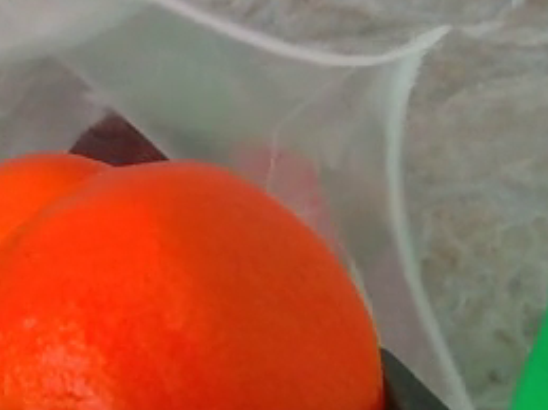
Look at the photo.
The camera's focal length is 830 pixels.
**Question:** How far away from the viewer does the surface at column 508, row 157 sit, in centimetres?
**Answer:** 40.1 cm.

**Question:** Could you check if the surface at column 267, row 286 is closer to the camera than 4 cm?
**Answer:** Nope.

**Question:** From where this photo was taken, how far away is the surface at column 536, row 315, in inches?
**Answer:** 14.6 in.

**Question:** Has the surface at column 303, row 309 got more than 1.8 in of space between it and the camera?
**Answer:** Yep.

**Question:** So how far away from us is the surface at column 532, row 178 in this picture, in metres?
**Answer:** 0.395 m.

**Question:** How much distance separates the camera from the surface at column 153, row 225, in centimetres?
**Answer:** 8.2 cm.

